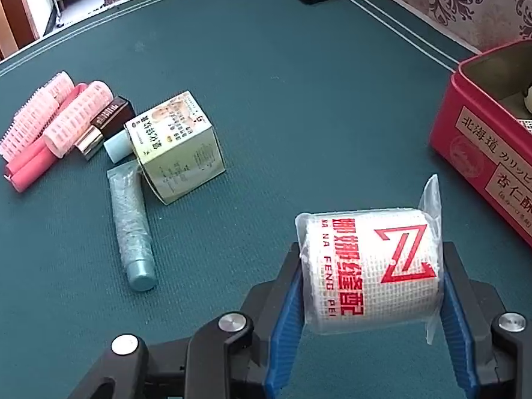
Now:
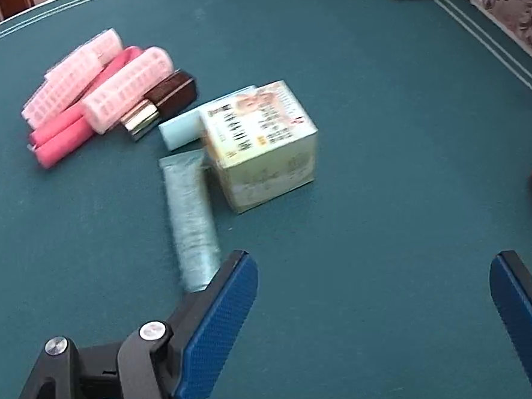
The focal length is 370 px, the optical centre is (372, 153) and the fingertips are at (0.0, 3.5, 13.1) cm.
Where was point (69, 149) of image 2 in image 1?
[37, 174]
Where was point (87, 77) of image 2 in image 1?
[46, 114]
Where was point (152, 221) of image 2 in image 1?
[102, 221]
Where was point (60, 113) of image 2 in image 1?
[27, 146]
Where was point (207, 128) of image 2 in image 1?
[131, 137]
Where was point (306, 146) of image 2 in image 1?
[206, 140]
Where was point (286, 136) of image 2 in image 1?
[188, 133]
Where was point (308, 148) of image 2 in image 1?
[209, 141]
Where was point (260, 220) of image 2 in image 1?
[184, 208]
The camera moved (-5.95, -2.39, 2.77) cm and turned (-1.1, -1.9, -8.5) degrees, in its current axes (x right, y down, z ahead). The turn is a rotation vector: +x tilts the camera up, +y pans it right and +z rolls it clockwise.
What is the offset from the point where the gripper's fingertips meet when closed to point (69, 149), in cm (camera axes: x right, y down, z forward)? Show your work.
Match in image 1: (37, 174)
Lens distortion: too large to triangulate
Estimated depth ≈ 18.9 cm
Right of the camera ≈ -20.5 cm
Down from the camera ≈ -0.2 cm
From the fingertips = (right, down, depth) - fingertips = (-20.5, -0.2, 18.9) - (0.0, 3.5, 13.1) = (-20.5, -3.7, 5.8) cm
Would closing now pinch that exact spot? no
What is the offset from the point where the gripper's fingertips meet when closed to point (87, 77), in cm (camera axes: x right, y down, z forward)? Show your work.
Match in image 1: (46, 114)
Lens distortion: too large to triangulate
Estimated depth ≈ 21.0 cm
Right of the camera ≈ -21.1 cm
Down from the camera ≈ -5.6 cm
From the fingertips = (right, down, depth) - fingertips = (-21.1, -5.6, 21.0) - (0.0, 3.5, 13.1) = (-21.1, -9.1, 7.9) cm
Would closing now pinch that exact spot? no
